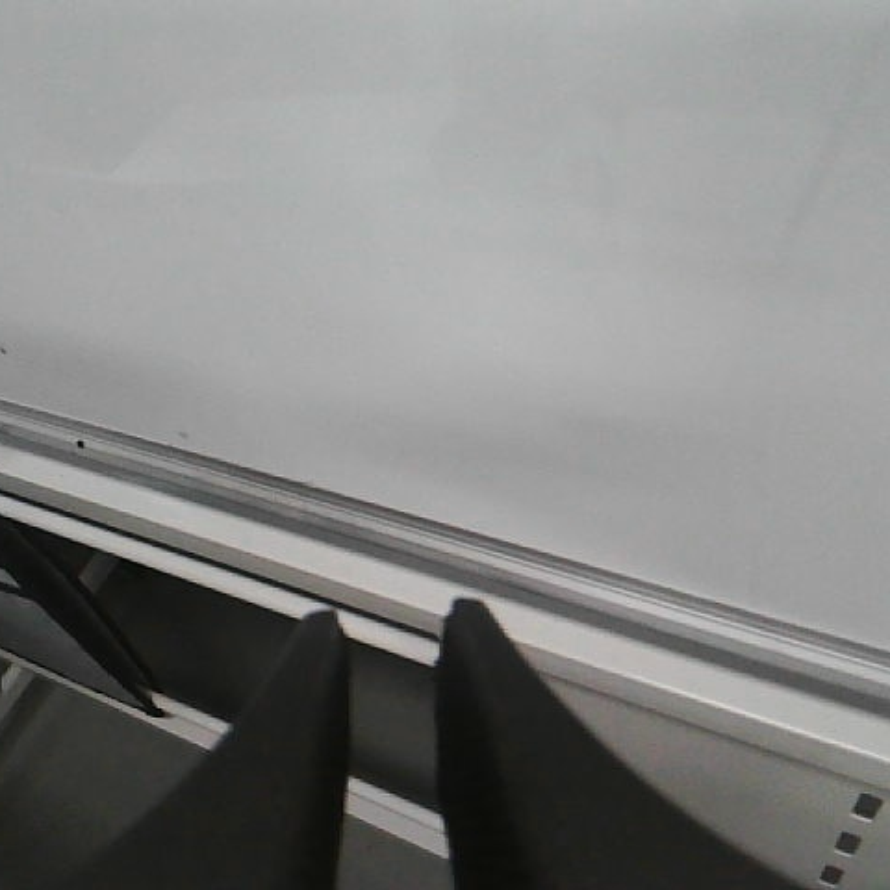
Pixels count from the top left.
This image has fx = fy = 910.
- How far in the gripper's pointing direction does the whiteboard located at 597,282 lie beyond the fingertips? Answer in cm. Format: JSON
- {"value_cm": 8.7}
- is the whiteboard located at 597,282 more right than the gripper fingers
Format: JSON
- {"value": true}
